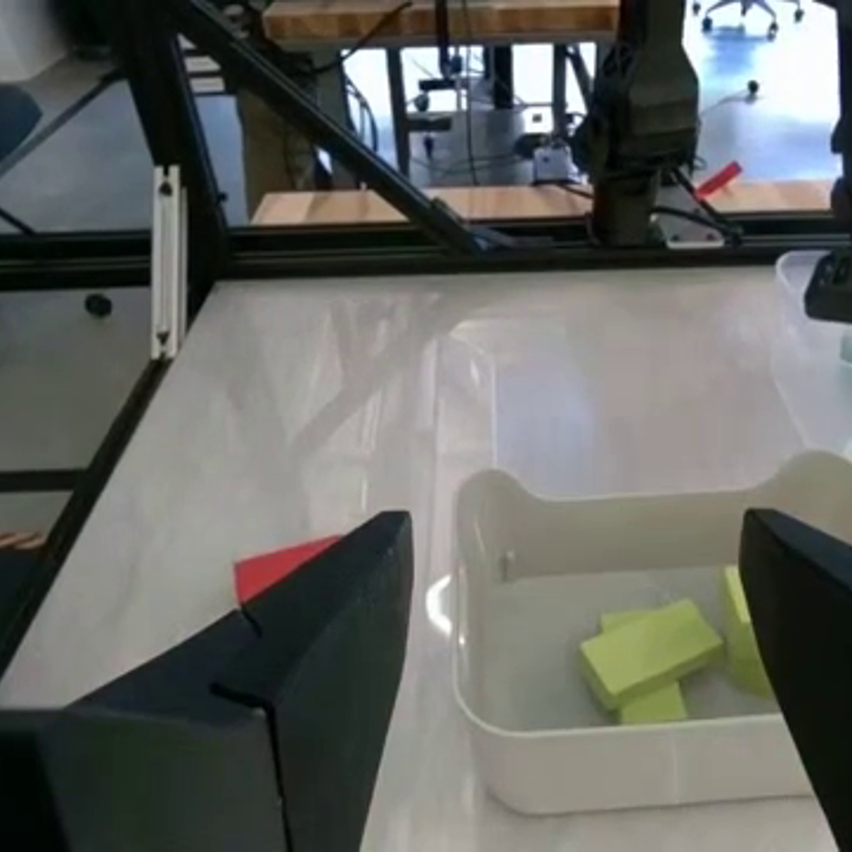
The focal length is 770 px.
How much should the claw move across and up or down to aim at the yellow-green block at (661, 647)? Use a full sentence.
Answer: The planar move that aligns the end effector with the yellow-green block at (661, 647) is 5.2 centimeters right and 16.3 centimeters down.
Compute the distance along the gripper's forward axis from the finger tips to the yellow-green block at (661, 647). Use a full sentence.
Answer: Looking down the gripper's axis, the fingertips are behind the yellow-green block at (661, 647) by 19.3 centimeters.
